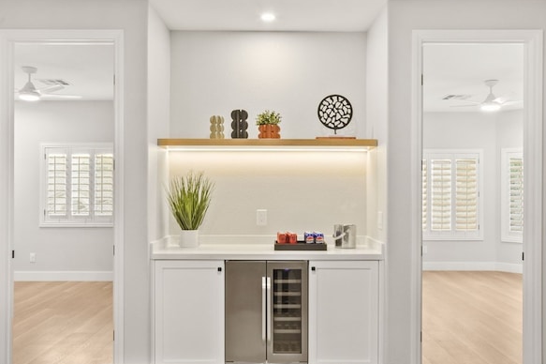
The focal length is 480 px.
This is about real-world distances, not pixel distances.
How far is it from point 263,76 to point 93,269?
476cm

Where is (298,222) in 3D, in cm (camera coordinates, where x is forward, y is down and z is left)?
(405, 34, -21)

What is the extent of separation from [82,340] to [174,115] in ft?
7.22

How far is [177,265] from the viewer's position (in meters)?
3.38

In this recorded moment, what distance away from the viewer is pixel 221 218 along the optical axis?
4045 mm

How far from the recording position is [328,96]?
4.03 m

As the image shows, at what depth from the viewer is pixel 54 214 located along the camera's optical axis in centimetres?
735

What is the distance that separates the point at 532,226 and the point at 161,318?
8.77ft

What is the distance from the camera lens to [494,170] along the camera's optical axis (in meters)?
8.39

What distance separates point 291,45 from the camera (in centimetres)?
410

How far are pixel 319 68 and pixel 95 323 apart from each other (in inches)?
134

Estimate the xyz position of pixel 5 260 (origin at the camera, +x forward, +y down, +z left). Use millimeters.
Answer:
(3334, 548, 1875)

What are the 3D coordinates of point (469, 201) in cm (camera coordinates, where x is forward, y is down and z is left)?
(839, 34, -343)

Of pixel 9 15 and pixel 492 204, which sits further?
pixel 492 204

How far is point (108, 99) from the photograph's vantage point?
743cm

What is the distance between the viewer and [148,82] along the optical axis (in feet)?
11.0

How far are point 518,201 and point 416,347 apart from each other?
574 cm

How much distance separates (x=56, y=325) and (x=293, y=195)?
112 inches

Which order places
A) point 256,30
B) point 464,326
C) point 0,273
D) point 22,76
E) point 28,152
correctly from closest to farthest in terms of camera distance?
point 0,273 < point 256,30 < point 464,326 < point 22,76 < point 28,152

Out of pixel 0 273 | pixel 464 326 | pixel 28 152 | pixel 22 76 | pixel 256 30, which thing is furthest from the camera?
pixel 28 152

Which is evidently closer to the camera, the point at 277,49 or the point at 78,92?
the point at 277,49

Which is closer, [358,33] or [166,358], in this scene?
[166,358]

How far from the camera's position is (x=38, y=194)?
7.36 metres
